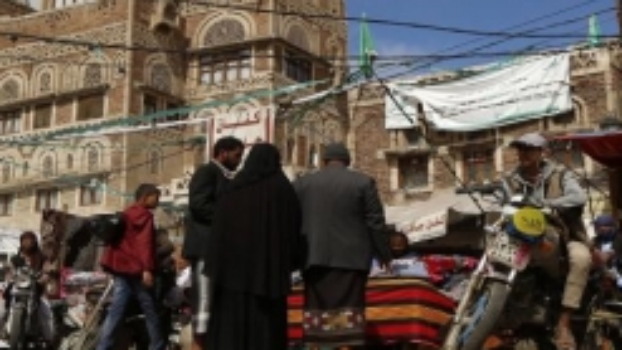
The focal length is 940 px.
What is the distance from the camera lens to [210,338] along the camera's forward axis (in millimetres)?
6548

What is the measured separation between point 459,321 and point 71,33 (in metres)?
40.0

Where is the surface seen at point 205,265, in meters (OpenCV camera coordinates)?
(-0.75, 0.64, 6.74)

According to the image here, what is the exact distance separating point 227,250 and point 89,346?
9.14ft

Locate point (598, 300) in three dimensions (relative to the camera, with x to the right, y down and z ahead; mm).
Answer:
(2009, 876, 6592)

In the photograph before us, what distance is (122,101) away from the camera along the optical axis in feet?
129

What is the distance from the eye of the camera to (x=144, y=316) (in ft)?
27.1

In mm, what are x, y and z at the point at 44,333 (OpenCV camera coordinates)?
(-2943, 1740, 10617)

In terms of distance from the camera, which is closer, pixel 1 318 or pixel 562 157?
pixel 1 318

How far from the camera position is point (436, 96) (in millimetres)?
24893

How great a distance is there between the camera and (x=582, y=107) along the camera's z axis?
1131 inches

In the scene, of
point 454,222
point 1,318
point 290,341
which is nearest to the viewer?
point 290,341

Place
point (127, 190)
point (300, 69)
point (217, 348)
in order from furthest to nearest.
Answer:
point (300, 69) > point (127, 190) > point (217, 348)

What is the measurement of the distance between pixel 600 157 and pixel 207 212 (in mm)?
6871

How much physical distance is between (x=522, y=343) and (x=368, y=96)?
24.5 metres

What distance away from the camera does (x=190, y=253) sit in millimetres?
7485

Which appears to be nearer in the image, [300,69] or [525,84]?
[525,84]

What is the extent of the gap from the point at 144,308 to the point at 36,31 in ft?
131

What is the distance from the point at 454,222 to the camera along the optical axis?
61.0 ft

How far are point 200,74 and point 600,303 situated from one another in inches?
1433

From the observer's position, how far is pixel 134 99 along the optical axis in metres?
39.6

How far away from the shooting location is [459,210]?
1854 centimetres
